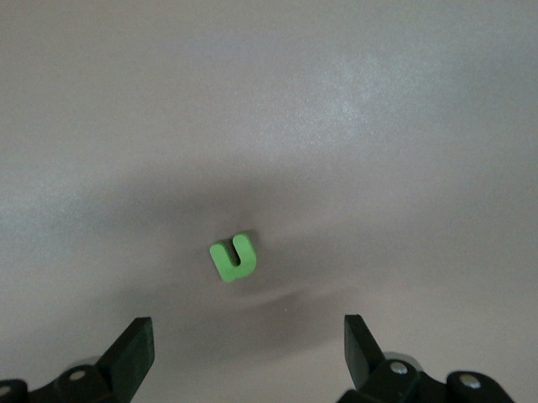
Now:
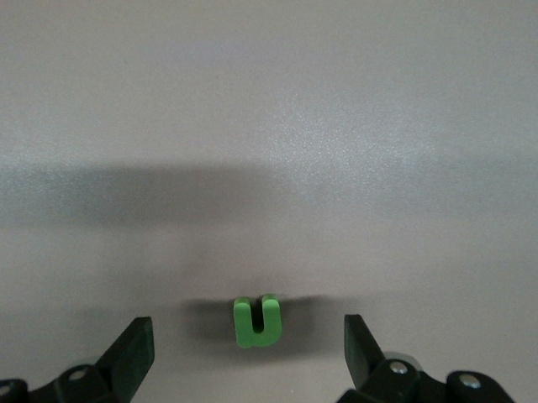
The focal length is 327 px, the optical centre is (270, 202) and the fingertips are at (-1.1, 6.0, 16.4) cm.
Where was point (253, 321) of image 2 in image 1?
[230, 258]
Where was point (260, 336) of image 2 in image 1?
[239, 268]
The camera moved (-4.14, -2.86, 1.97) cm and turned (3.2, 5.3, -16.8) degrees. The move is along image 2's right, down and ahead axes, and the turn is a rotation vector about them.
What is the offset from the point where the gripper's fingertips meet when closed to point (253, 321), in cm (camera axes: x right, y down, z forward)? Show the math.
In image 1: (230, 258)
Lens distortion: small
With the camera's turn undone = (230, 258) rotated by (-3.2, -5.3, 16.8) degrees = (181, 259)
Shift in x = 181 - 253 = -72 px
Pixels from centre = 181 - 270 = -89 px
Depth = (focal length × move right - pixels from centre × move ahead) / shift = (327 × (-4.14) - (-89) × 1.97) / (-72) = (-1353.78 - (-175.33)) / (-72) = -1178.45 / (-72) = 16.4 cm
Right of the camera = (x - centre x) × depth / focal length = (253 - 270) × 16.4 / 327 = -0.9 cm
Down from the camera = (y - centre y) × depth / focal length = (321 - 202) × 16.4 / 327 = 6.0 cm
From the fingertips = (right, down, depth) - fingertips = (-0.9, 6.0, 16.4) - (-1.1, 6.0, 16.4) = (0.2, 0.0, 0.0) cm
Between the fingers? yes
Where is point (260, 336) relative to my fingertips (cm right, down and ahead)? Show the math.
In image 1: (239, 268)
Lens distortion: small
With the camera's turn undone = (239, 268) rotated by (-3.2, -5.3, 16.8) degrees = (187, 272)
Shift in x = 187 - 260 = -73 px
Pixels from centre = 187 - 270 = -83 px
Depth = (focal length × move right - pixels from centre × move ahead) / shift = (327 × (-4.14) - (-83) × 1.97) / (-73) = (-1353.78 - (-163.51)) / (-73) = -1190.27 / (-73) = 16.3 cm
Right of the camera = (x - centre x) × depth / focal length = (260 - 270) × 16.3 / 327 = -0.5 cm
Down from the camera = (y - centre y) × depth / focal length = (336 - 202) × 16.3 / 327 = 6.7 cm
From the fingertips = (right, down, depth) - fingertips = (-0.5, 6.7, 16.3) - (-1.1, 6.0, 16.4) = (0.6, 0.7, -0.1) cm
Between the fingers? yes
